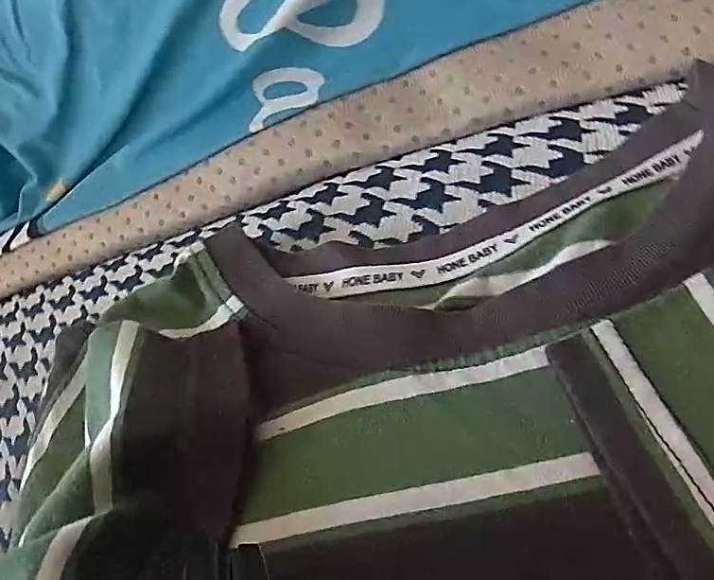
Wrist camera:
Q1. Give me the range from the camera to the spot at pixel (256, 263).
A) 80 centimeters B) 44 centimeters C) 24 centimeters D) 13 centimeters
A1. C

Q2. The spot at pixel (691, 6) vs the spot at pixel (497, 411), which is nearer the lens?
A) the spot at pixel (691, 6) B) the spot at pixel (497, 411)
A2. B

Q3. Which one is more in the foreground, the spot at pixel (664, 425) or the spot at pixel (389, 355)?
A) the spot at pixel (664, 425) B) the spot at pixel (389, 355)
A3. A

Q4. When you look at this picture and think about how far things are from the camera, which would you say is nearer, the spot at pixel (324, 114) or the spot at pixel (267, 390)?
A) the spot at pixel (324, 114) B) the spot at pixel (267, 390)
A4. B

Q5. What's the 3D distance the spot at pixel (324, 114) to the spot at pixel (497, 411)?
A) 61 centimeters B) 117 centimeters C) 17 centimeters D) 32 centimeters
A5. C

